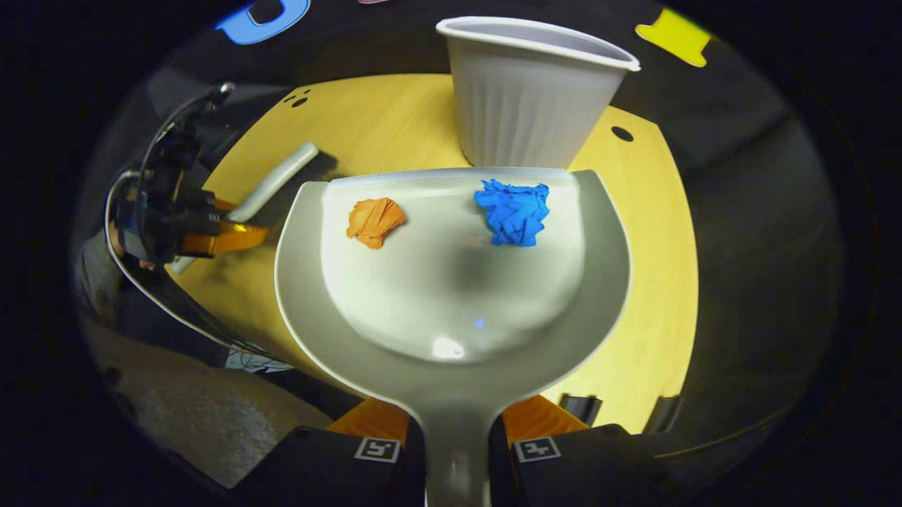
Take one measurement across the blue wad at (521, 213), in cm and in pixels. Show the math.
Real size ≈ 4.3 cm
Opposite edges: (482, 211), (547, 215)
Apparent size = sqrt((547 - 482)^2 + (215 - 211)^2) = 65 px
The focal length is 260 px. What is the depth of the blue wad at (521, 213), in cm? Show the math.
Distance = focal length * real size / apparent size = 260 * 4.3 / 65 = 17.2 cm
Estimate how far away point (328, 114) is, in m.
0.455
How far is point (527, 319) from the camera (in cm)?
15.1
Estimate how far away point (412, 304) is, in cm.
15.9
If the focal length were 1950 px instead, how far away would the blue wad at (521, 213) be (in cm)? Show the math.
Distance = focal length * real size / apparent size = 1950 * 4.3 / 65 = 129.0 cm
